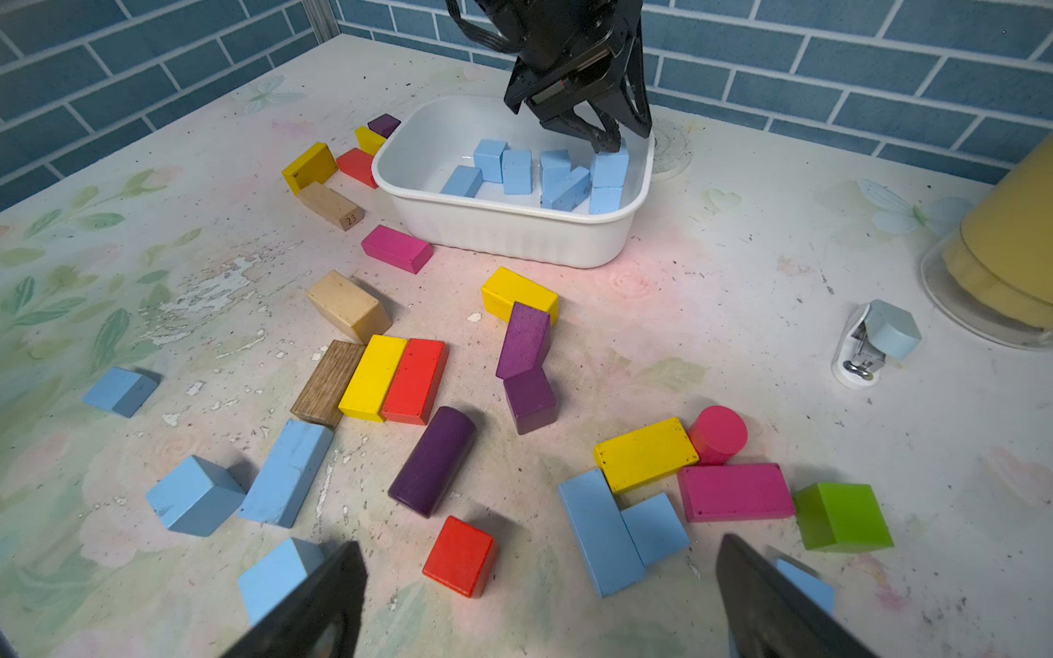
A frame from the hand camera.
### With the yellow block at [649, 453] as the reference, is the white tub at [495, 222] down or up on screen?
up

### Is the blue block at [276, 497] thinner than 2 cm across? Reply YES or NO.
NO

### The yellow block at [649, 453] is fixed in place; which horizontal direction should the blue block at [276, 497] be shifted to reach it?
right

